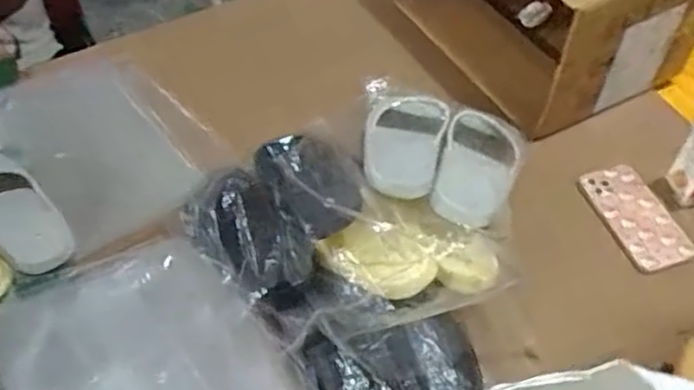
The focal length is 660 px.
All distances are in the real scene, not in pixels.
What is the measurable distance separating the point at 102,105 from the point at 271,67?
1.275 feet

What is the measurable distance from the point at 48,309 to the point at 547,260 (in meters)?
0.671

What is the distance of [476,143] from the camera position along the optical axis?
2.883 feet

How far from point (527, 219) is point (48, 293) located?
0.652 metres

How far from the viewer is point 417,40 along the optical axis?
1.237 meters

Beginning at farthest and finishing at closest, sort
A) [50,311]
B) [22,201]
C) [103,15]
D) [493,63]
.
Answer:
[103,15]
[493,63]
[22,201]
[50,311]

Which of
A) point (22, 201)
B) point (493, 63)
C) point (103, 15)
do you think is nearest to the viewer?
point (22, 201)

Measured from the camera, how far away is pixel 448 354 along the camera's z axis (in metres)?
0.697

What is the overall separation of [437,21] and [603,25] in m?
0.409

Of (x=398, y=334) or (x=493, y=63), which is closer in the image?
(x=398, y=334)

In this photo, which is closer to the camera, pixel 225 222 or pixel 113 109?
pixel 225 222

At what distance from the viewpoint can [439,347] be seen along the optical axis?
0.698 meters

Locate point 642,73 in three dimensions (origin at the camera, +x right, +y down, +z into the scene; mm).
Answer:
(419, -172, 968)

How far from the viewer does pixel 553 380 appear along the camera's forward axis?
0.425 m

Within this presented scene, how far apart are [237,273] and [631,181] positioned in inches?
21.10

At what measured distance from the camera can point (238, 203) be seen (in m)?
0.776

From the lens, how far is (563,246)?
3.121ft

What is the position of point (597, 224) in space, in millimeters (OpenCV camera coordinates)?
(341, 40, 926)

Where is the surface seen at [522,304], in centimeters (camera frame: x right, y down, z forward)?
(25.2, 15.8, 96.7)

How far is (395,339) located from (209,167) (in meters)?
0.411

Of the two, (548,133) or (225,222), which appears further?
(548,133)

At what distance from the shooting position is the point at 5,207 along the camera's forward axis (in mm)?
850

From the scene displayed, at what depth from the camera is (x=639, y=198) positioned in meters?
0.891
